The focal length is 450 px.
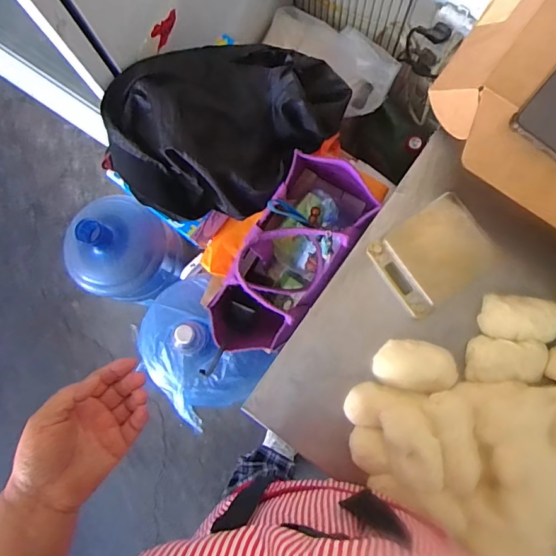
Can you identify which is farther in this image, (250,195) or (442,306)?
(250,195)

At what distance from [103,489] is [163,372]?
19.19 inches

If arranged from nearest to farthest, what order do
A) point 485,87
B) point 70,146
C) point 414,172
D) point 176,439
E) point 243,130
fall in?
point 485,87 → point 414,172 → point 243,130 → point 176,439 → point 70,146

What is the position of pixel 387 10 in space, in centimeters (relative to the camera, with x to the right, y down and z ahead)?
(23.9, -58.5, 94.8)

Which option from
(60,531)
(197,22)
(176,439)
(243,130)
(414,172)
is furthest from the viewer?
(176,439)

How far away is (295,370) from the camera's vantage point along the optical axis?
536mm

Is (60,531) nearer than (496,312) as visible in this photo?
Yes

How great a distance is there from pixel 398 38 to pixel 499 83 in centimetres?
62.0

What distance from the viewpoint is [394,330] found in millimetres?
532

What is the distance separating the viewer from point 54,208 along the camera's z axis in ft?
4.620

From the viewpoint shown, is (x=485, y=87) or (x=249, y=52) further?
(x=249, y=52)

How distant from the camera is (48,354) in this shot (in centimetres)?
139.2

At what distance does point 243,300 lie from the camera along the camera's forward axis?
835mm

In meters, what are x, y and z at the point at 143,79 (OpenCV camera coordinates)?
(-0.215, -0.318, 0.709)

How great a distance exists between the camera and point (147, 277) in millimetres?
1056

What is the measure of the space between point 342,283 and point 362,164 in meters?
0.489

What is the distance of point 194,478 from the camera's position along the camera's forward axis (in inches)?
50.44

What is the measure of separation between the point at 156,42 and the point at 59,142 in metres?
0.816

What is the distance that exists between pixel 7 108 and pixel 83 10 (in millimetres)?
1073

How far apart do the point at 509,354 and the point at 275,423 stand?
0.893ft

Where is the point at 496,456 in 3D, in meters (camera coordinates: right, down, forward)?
(0.223, 0.181, 0.466)

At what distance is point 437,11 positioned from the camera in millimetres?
854

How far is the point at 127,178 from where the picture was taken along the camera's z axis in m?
0.750
